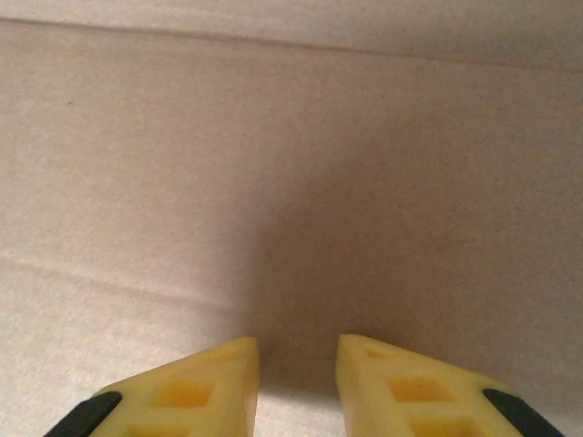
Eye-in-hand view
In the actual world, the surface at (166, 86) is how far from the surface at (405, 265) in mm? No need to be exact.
80 millimeters
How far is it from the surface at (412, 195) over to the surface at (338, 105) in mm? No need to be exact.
29 millimeters
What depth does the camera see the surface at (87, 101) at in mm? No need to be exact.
102 millimeters
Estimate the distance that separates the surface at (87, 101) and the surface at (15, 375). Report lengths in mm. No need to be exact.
91 millimeters
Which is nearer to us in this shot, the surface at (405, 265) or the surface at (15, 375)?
the surface at (405, 265)
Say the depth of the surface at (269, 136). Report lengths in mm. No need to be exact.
94 millimeters
